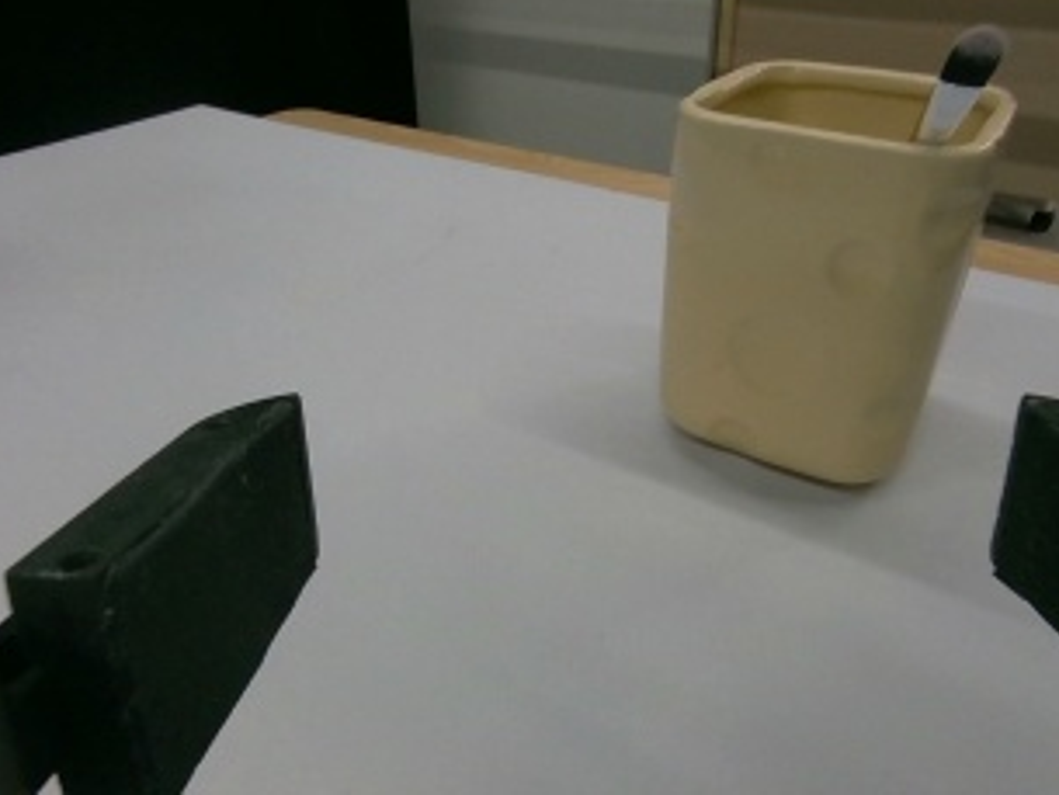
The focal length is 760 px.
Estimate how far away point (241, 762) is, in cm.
16.3
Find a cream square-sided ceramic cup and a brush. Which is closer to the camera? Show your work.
Cream square-sided ceramic cup: pixel (824, 213), depth ≈ 18.6 cm
Brush: pixel (973, 60), depth ≈ 15.1 cm
Depths: 15.1 < 18.6
Closer: brush
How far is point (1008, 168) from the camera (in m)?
1.254
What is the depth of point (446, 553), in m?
0.214
